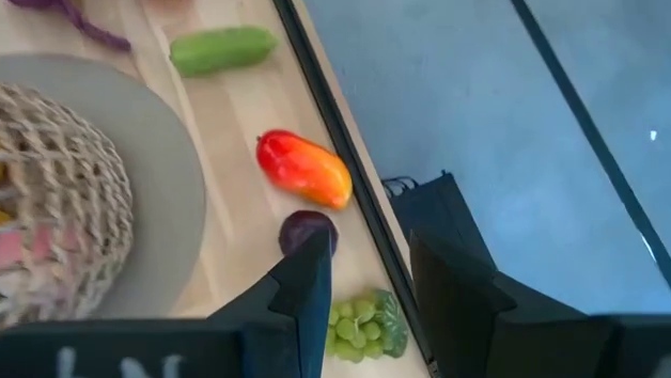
From the red-orange fruit @ (303, 168) to the green grapes @ (360, 325) it is 17.6 cm.
Relative to the camera, the red-orange fruit @ (303, 168) sits at a depth of 37.3 cm.
In camera coordinates, the green grapes @ (360, 325) has a depth of 36.1 cm.
The range from the camera to the spot at pixel (518, 81) is 145.0 cm.
The nearer to the camera, of the spot at pixel (474, 303) and the spot at pixel (86, 52), is the spot at pixel (474, 303).
From where the picture was taken, the spot at pixel (661, 272) is about 135.0 cm away.
